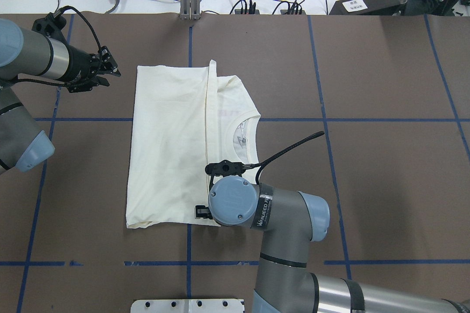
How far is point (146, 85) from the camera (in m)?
0.924
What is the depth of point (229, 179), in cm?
48.2
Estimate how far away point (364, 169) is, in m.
0.854
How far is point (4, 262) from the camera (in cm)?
75.3
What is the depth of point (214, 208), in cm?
47.7
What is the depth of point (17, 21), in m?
1.025
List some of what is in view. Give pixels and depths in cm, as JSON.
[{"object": "grey aluminium frame post", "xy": [189, 9], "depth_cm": 99.1}]
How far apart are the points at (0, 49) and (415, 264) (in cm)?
99.5
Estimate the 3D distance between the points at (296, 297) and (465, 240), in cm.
63.8
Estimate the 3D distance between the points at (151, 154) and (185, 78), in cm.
27.5
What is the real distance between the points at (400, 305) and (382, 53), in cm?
82.7
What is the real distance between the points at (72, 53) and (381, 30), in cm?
99.0
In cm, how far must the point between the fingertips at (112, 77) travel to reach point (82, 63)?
15.6
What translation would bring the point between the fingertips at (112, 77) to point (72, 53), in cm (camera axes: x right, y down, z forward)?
-3.0, -0.2, -17.1
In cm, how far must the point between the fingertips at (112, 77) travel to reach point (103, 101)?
17.7
